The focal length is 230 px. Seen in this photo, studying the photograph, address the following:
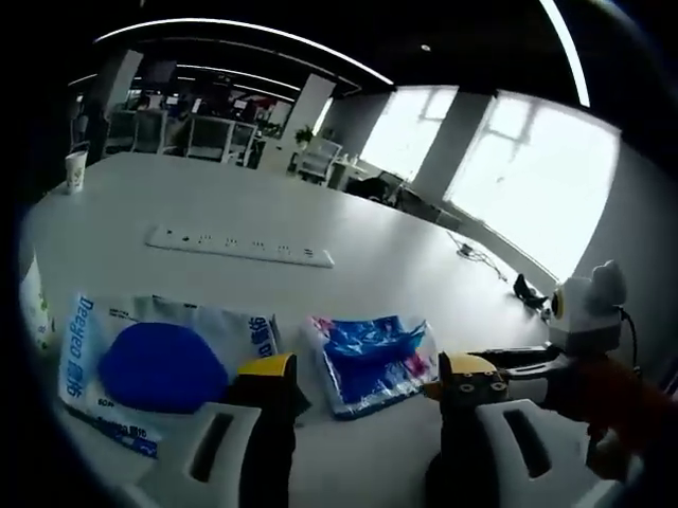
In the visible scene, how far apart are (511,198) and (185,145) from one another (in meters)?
3.152

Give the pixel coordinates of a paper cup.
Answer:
(74, 168)

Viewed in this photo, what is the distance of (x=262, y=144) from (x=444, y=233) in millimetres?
2484

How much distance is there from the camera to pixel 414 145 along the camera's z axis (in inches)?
120.60

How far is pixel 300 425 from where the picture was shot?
0.419 feet

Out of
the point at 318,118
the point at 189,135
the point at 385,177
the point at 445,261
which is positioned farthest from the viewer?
the point at 318,118

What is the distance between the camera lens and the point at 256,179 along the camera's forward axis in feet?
2.011

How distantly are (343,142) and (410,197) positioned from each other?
9.913ft

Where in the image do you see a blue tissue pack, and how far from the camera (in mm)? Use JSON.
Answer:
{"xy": [371, 356], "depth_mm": 192}

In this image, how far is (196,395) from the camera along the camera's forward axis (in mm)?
100

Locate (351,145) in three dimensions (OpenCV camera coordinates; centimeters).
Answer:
(-21.4, -245.9, 435.1)

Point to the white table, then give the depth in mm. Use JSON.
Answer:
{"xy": [349, 264], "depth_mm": 387}

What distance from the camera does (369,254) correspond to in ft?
1.512

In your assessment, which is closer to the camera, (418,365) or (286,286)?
(418,365)

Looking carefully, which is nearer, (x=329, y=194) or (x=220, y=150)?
(x=329, y=194)

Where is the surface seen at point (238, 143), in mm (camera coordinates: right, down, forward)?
(-1366, -1310, 1983)

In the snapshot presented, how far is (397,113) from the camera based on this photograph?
340.7cm

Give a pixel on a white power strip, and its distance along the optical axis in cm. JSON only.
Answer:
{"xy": [238, 246], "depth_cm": 28.9}

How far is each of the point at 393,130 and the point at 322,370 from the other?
161.45 inches

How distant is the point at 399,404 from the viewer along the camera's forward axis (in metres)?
0.179

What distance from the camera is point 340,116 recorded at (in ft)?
16.048
